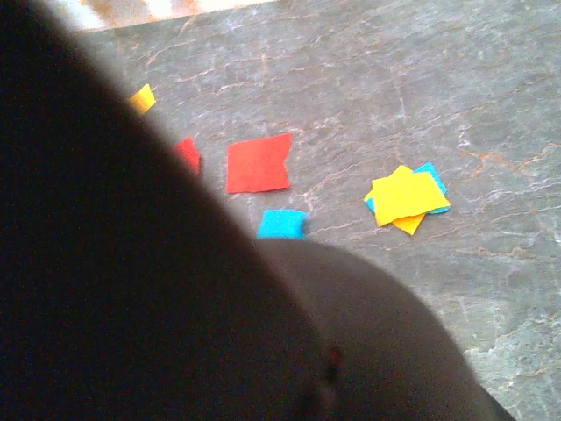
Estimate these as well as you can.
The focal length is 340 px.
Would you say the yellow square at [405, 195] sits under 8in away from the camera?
no
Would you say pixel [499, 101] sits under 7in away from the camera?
no
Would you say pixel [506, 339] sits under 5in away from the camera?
no
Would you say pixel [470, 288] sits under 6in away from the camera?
no
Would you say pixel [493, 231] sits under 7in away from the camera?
no
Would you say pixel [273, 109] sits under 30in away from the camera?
yes
